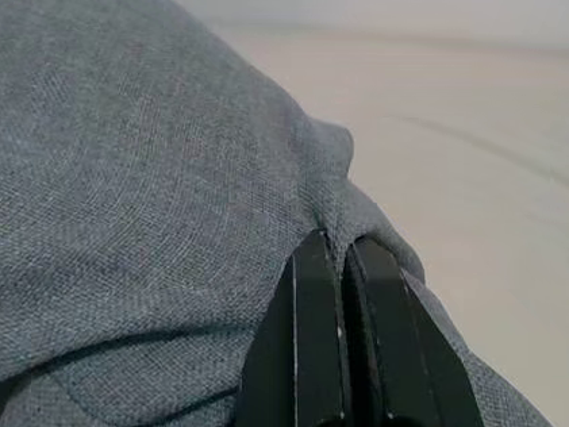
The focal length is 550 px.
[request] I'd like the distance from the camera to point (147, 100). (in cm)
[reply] About 11.6 centimetres
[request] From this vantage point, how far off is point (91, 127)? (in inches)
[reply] About 4.3 inches
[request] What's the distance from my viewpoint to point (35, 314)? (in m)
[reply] About 0.093 metres
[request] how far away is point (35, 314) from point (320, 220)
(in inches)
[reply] About 2.1 inches
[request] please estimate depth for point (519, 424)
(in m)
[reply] About 0.094 metres
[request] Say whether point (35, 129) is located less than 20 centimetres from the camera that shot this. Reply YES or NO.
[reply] YES
